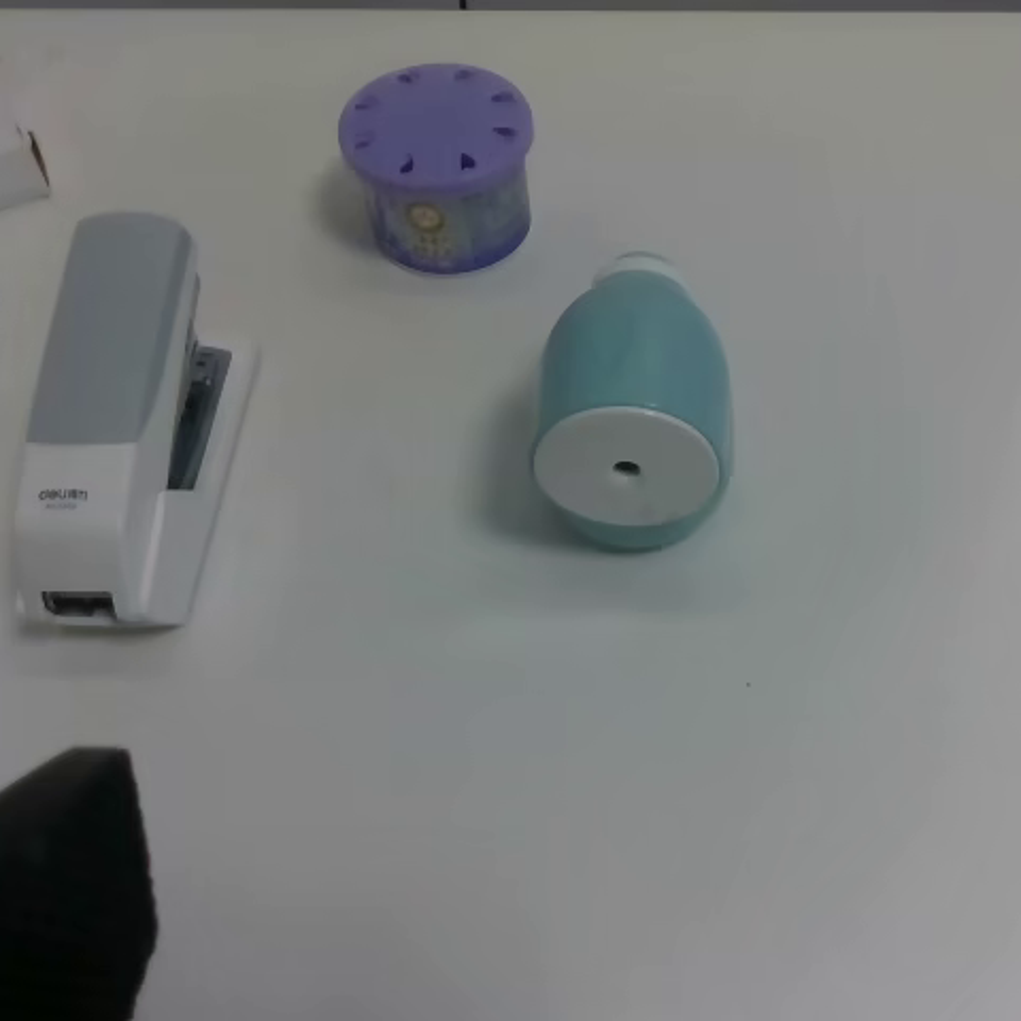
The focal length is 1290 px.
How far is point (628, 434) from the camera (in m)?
0.395
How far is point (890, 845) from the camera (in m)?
0.386
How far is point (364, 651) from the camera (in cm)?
42.3
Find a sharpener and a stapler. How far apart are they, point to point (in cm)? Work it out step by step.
Sharpener: at (630, 415), depth ≈ 38.9 cm
Stapler: at (128, 415), depth ≈ 39.1 cm
Gap in the image plane ≈ 15.0 cm
Depth gap = 39.1 − 38.9 = 0.2 cm
Straight-line distance = √(gap in the image plane² + depth gap²) = √(15.0² + 0.2²) = 15.0 cm
